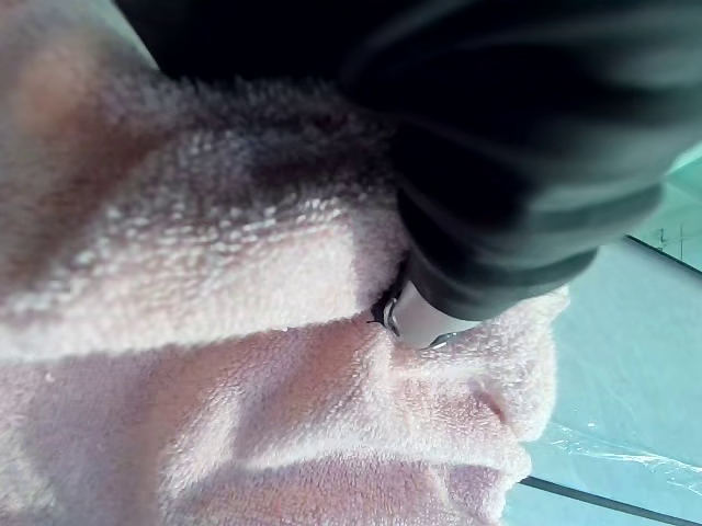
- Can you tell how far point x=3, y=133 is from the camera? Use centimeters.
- About 8.4 centimetres.
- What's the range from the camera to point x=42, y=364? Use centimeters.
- Around 10.6 centimetres.
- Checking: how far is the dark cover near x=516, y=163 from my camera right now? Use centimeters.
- Looks like 5.3 centimetres.
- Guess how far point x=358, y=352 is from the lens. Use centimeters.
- The camera is 10.3 centimetres from point x=358, y=352.
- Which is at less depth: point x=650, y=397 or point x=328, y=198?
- Point x=328, y=198.
